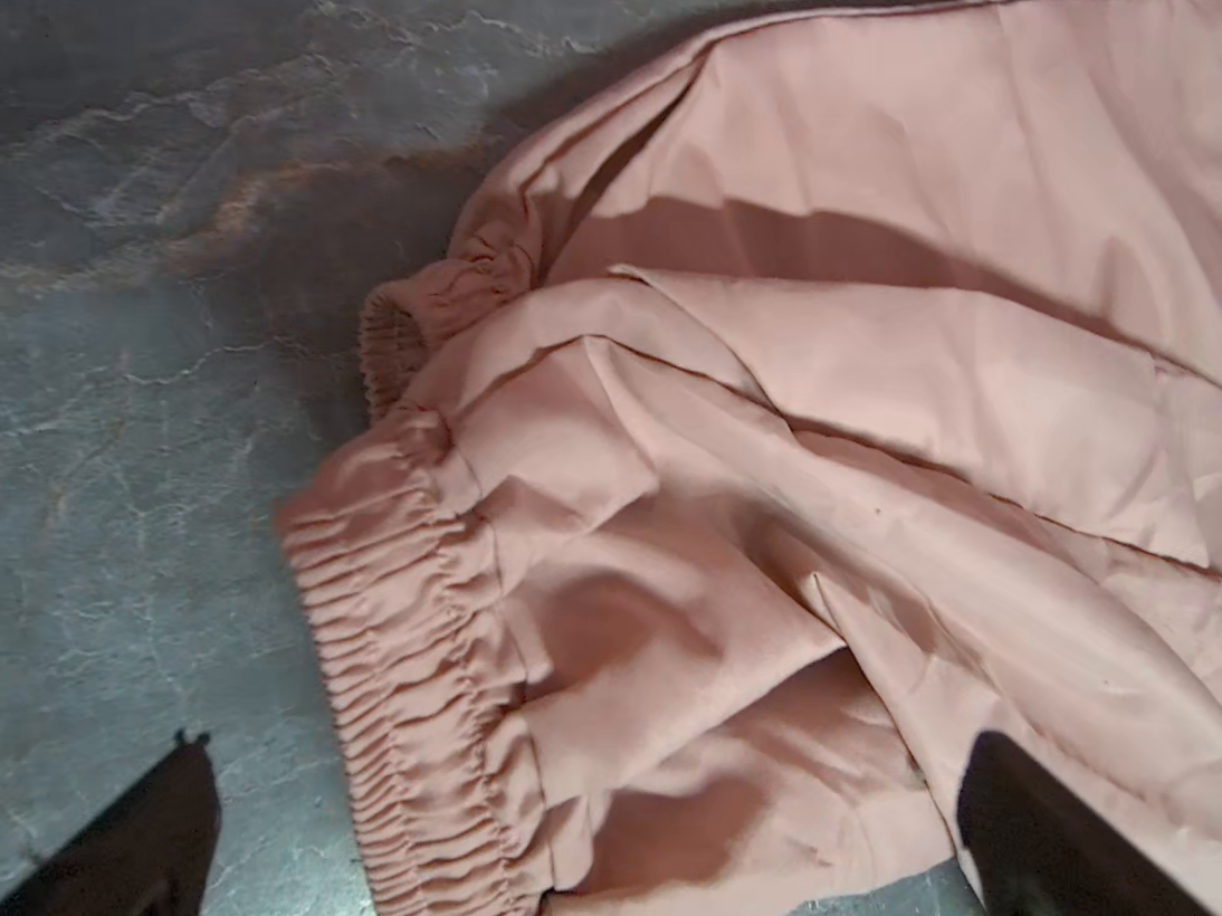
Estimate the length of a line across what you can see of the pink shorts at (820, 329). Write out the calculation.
True span ≈ 28.5 cm
Endpoints: (819, 11), (824, 899)
Span in pixels = √((824 - 819)² + (899 - 11)²) = 888 px
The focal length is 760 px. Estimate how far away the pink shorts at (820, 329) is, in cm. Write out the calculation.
Depth = focal length × true span / span in pixels = 760 × 28.5 / 888 = 24.4 cm
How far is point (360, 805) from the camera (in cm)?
16.0
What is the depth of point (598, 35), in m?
0.272
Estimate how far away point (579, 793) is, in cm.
17.4
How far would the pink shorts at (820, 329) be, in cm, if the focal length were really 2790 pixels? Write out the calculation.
Depth = focal length × true span / span in pixels = 2790 × 28.5 / 888 = 89.5 cm
